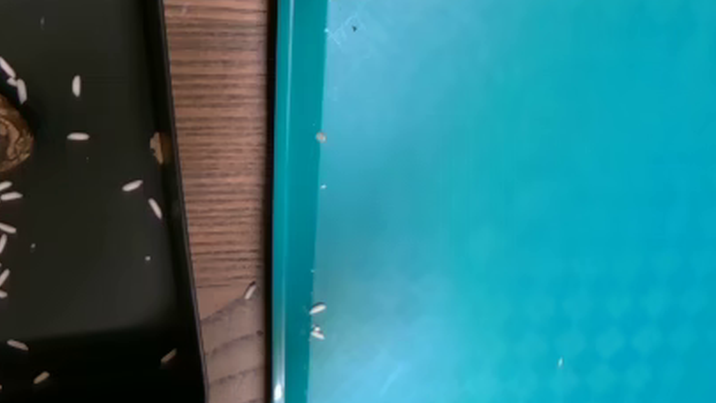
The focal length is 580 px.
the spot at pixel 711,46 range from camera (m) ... 0.220
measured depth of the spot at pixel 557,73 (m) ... 0.209
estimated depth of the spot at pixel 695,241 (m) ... 0.242
